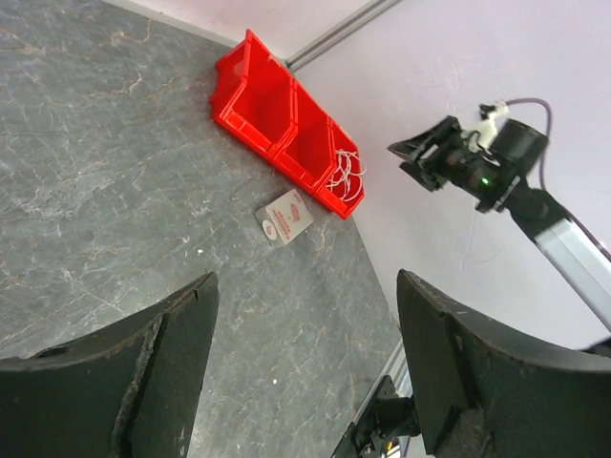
| the spot at (191, 167) distance from lens | 20.1 in |
| camera range to the spot at (297, 440) | 19.9 in |
| the spot at (128, 298) depth value | 14.8 in |
| the spot at (50, 20) depth value | 16.1 in |
| farther one between the spot at (579, 257) and the spot at (113, 295) | the spot at (579, 257) |
